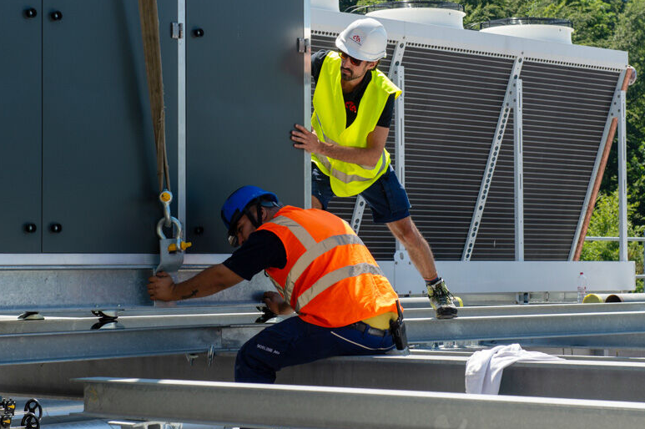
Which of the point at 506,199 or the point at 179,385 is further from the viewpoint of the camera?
the point at 506,199

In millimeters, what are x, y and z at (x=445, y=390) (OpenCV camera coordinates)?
(480, 683, 7708)

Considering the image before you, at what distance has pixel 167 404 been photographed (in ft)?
21.6

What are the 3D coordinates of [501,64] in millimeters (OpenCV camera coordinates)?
(2475, -2076, 27439)

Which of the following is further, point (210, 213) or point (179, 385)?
point (210, 213)

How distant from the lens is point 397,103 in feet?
81.8

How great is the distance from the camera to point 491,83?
89.8ft

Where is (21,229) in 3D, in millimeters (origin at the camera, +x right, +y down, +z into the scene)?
(-1254, 64, 8248)

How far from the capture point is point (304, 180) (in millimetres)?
10048

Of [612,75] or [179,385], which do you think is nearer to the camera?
[179,385]

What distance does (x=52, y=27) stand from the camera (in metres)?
8.37

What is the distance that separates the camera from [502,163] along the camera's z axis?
28037mm

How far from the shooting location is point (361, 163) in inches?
422

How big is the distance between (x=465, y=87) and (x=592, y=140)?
3908mm

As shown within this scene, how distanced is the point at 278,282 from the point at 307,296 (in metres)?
0.33

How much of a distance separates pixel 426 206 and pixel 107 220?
17870mm

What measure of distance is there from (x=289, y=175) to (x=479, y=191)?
1789cm

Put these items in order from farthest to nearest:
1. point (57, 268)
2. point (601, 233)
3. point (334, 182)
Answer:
point (601, 233) → point (334, 182) → point (57, 268)

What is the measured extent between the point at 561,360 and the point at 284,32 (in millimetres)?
2715

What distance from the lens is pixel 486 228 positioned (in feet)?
91.2

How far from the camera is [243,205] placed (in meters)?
9.02

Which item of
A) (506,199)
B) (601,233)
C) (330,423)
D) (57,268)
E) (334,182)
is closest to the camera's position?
(330,423)

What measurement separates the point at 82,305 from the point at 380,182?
335 cm
